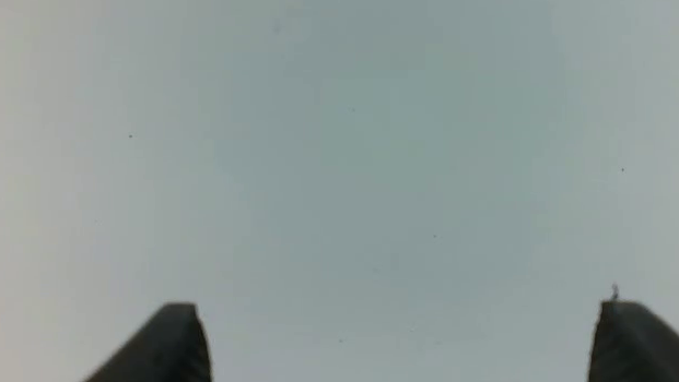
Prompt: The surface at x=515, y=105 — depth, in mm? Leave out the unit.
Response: 344

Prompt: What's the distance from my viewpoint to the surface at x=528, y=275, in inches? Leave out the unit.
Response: 11.4

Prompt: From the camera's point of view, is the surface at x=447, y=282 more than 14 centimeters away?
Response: yep

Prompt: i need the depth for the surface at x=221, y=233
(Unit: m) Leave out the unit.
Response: 0.310

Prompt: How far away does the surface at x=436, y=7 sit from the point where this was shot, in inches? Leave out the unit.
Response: 15.3

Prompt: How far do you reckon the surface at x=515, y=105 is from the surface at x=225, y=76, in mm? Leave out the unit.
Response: 107

